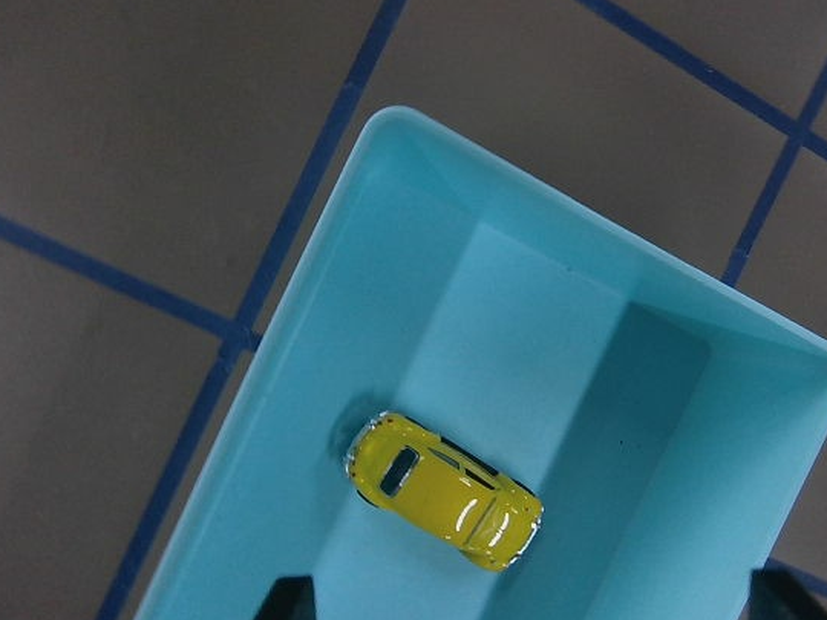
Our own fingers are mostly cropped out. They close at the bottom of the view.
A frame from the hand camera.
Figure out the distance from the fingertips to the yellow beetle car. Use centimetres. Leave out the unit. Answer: 20.1
